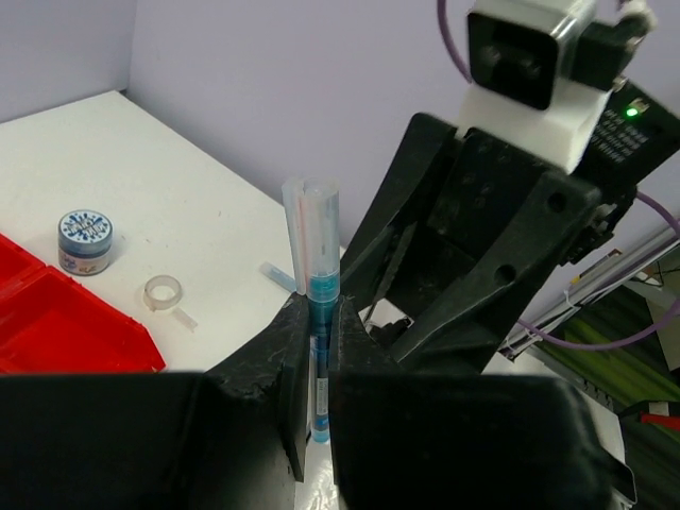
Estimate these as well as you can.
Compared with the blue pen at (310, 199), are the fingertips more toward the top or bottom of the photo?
bottom
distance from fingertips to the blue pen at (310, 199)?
5.3 cm
